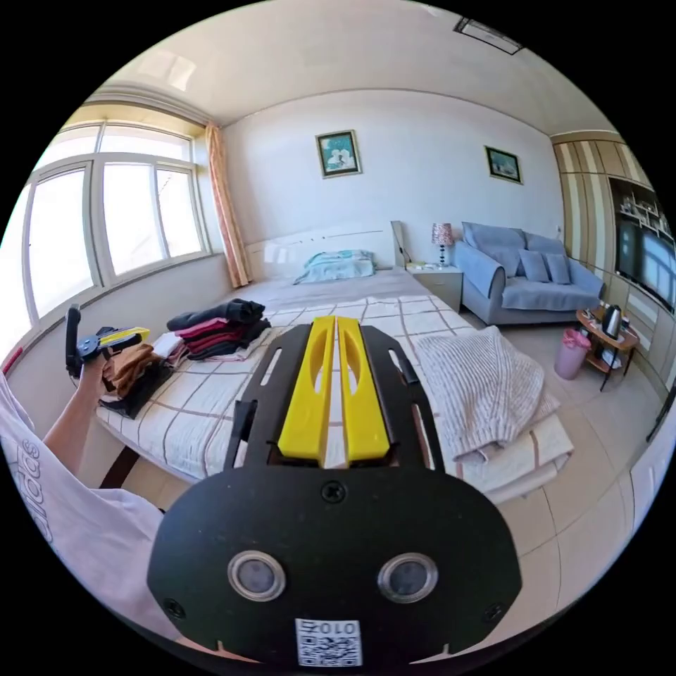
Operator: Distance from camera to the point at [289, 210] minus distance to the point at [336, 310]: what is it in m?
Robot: 0.98 m.
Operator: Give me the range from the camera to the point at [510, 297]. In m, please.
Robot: 1.31 m.
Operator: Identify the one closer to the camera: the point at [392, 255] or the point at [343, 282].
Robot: The point at [343, 282].
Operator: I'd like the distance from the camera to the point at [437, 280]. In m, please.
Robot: 1.92 m.
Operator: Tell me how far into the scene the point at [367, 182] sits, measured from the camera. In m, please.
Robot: 1.81 m.
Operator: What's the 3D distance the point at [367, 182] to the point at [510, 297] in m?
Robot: 1.93 m.
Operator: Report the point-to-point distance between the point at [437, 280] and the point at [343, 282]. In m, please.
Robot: 1.05 m.
